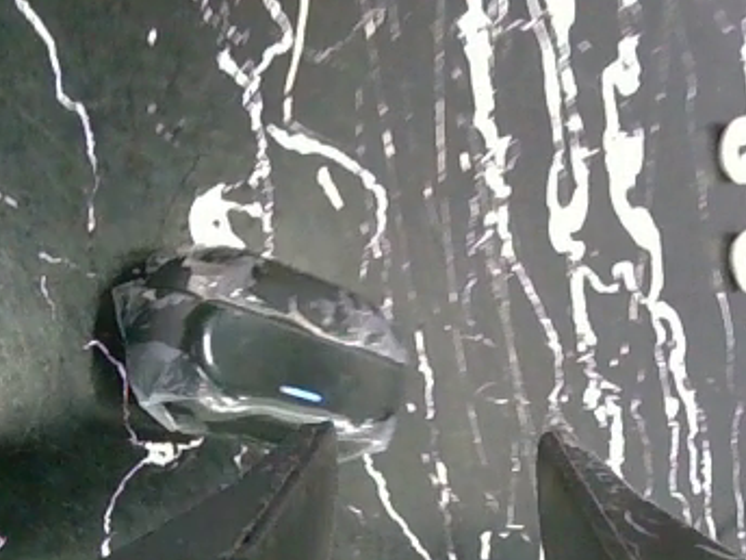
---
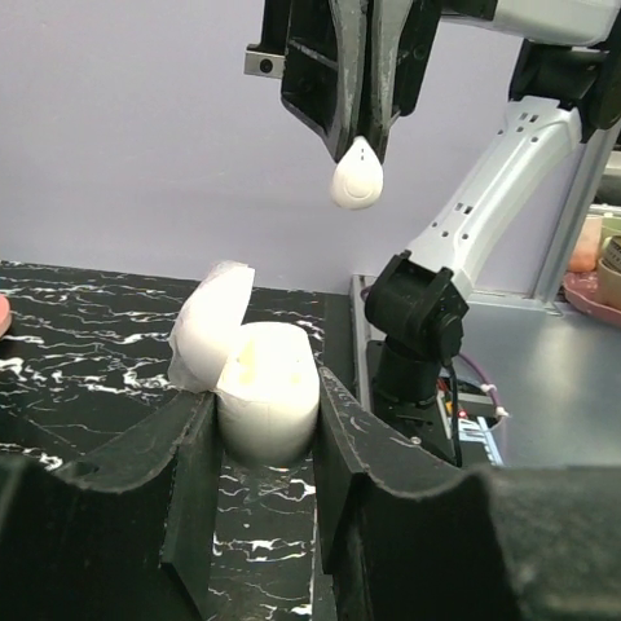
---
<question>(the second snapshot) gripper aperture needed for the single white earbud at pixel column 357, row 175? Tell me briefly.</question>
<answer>I'd say 15 mm.</answer>
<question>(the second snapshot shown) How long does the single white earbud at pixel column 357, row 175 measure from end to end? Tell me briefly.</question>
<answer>Estimated 22 mm.</answer>
